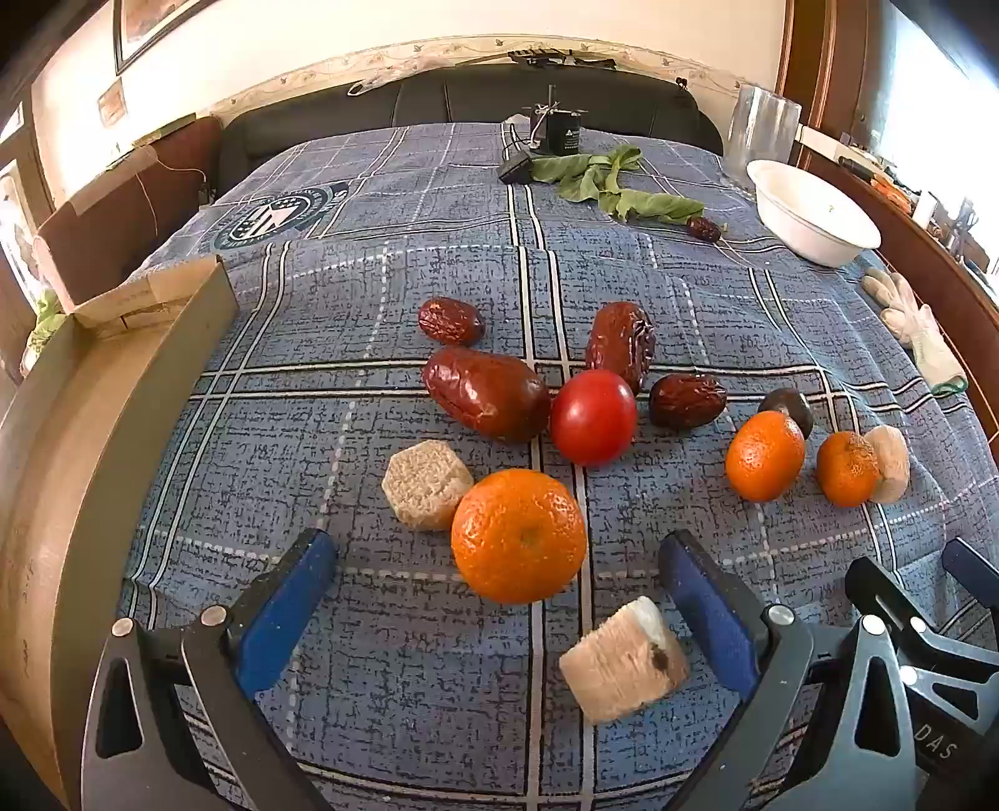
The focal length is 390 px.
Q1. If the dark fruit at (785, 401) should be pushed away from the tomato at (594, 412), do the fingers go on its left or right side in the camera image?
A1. left

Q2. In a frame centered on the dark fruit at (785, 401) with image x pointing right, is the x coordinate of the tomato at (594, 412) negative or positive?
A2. negative

